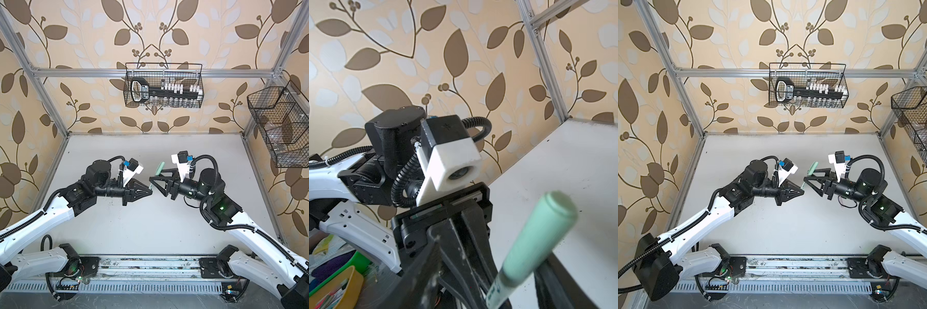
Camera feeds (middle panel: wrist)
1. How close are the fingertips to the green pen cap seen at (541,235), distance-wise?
Roughly 4.7 centimeters
